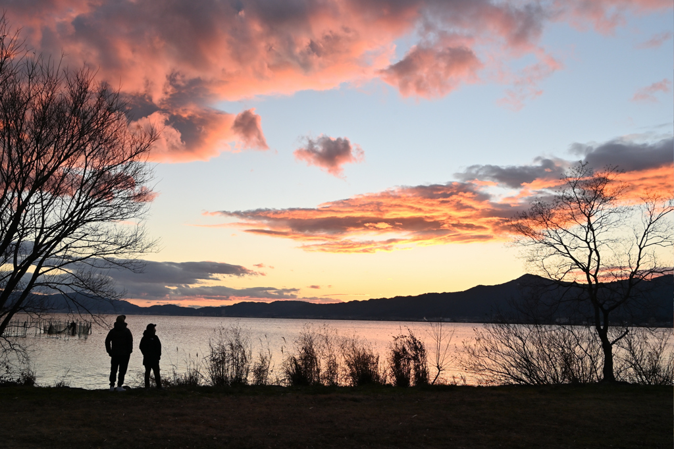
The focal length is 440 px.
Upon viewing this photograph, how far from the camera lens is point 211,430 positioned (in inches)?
339

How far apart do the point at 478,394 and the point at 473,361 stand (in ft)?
57.8

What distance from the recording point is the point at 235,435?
8.26 metres

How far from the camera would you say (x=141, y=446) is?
7383mm

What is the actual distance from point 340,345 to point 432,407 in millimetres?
7064

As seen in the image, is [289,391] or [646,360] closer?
[289,391]

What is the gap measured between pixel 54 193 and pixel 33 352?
84.0 ft

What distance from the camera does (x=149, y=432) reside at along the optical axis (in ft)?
27.0

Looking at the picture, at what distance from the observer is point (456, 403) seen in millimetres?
11836

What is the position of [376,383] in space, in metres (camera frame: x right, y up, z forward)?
(1.42, -5.65, 15.80)

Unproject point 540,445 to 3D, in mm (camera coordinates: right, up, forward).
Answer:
(3597, -3899, 7852)

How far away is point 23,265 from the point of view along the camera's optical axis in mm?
12938

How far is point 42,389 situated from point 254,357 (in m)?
17.2

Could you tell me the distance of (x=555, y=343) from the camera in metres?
17.4

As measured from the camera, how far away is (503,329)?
723 inches

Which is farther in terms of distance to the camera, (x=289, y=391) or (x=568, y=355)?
(x=568, y=355)

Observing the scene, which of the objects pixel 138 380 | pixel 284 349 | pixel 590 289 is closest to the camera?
pixel 590 289

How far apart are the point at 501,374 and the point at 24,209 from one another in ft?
59.4

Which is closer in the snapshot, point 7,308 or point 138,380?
point 7,308

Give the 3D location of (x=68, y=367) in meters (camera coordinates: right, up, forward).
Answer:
(-14.74, -7.85, 24.38)

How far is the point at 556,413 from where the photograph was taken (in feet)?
34.7

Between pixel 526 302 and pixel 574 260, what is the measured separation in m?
2.56

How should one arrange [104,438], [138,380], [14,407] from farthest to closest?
[138,380] → [14,407] → [104,438]
